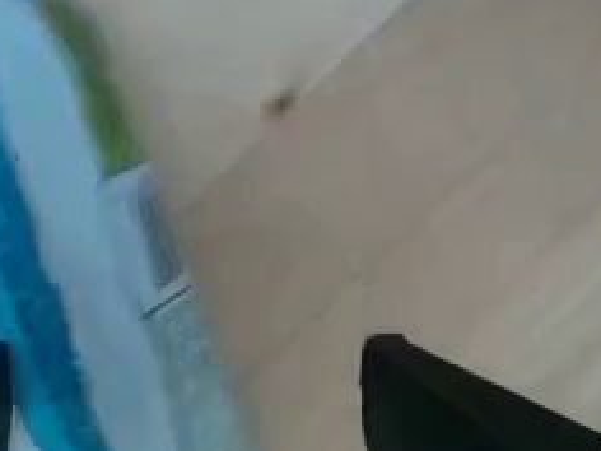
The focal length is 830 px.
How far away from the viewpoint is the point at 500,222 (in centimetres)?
14.3

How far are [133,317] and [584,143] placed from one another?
80mm

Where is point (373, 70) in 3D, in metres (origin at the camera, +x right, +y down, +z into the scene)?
(0.010, -0.024, 0.133)

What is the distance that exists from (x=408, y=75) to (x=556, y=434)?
0.220 ft

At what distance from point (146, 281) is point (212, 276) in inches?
0.98

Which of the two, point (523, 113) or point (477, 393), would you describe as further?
point (523, 113)

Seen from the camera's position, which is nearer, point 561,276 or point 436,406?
point 436,406

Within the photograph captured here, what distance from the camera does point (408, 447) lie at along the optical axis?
3.84 inches

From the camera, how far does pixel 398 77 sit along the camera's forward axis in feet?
0.442

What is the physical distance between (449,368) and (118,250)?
42 mm

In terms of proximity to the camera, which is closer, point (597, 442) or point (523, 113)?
point (597, 442)

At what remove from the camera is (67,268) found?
0.104 metres

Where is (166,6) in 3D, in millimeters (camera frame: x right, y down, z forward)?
(-20, -33, 123)

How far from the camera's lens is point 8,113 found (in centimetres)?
9.9

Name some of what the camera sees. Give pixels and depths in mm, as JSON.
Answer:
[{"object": "blue-silver granola bar", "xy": [21, 263], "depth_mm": 102}]

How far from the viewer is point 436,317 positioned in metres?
0.143

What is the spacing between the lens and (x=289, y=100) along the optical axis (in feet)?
0.428

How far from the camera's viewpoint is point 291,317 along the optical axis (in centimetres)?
13.6
